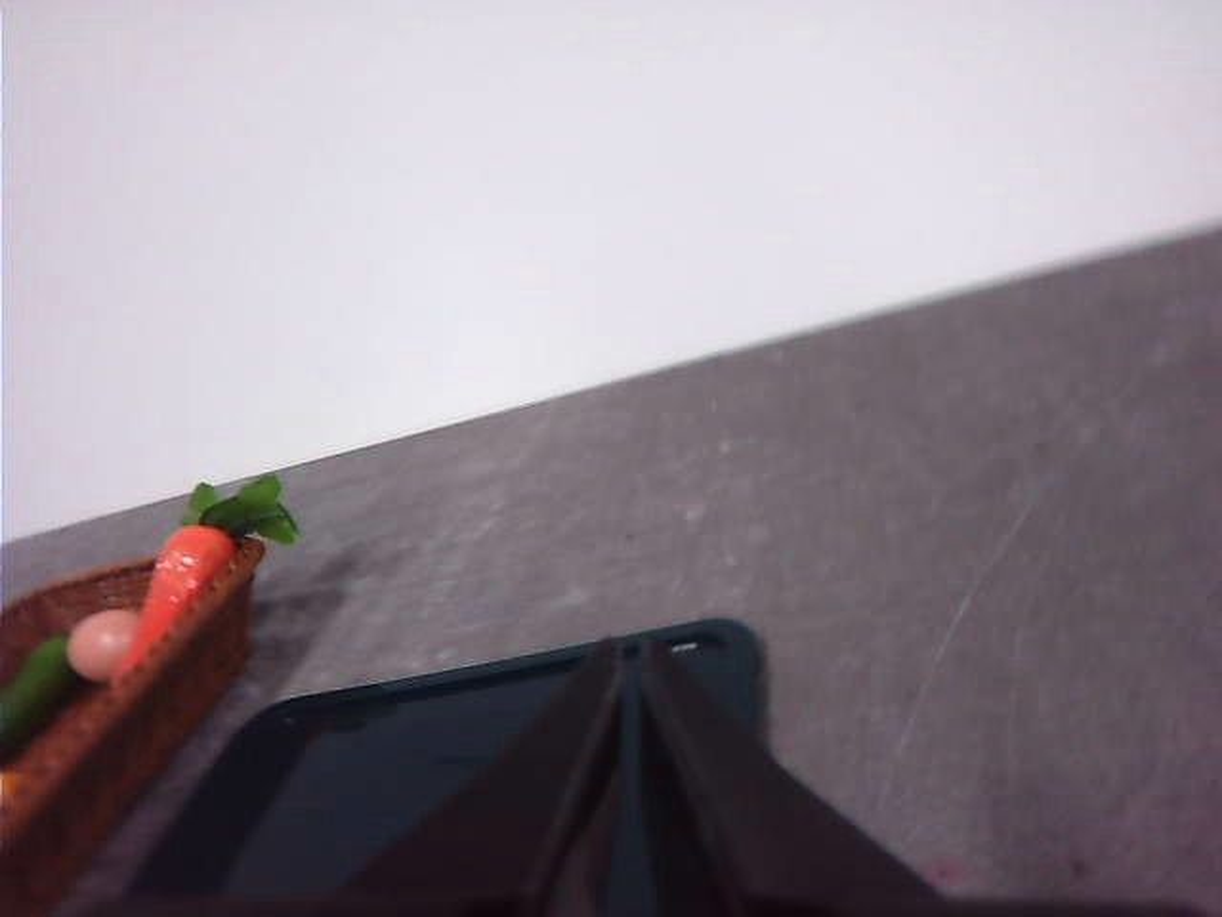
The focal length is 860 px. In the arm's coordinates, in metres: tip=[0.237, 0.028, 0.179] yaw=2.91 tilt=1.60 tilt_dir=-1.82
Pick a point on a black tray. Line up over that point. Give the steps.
Black tray: at (382, 767)
Going straight down, the gripper lands: below the picture
Error right in the picture ≈ -0.168 m
Error up in the picture ≈ 0.208 m
Picture right, in the arm's axes = (cos(yaw), sin(yaw)) = (cos(2.91), sin(2.91)) = (-0.973, 0.230)
Picture up, in the arm's axes = (-sin(yaw), cos(yaw)) = (-0.230, -0.973)
Move = error right · picture right + error up · picture up = -0.168 · (-0.973, 0.230) + 0.208 · (-0.230, -0.973) = (0.116, -0.241) m
Goal = tip + move = (0.237, 0.028) + (0.116, -0.241) = (0.353, -0.213) m
Length of the move = √(0.116² + (-0.241)²) = 0.267 m
Already lined up (within 0.02 m)? 0.267 ≥ 0.02, so no
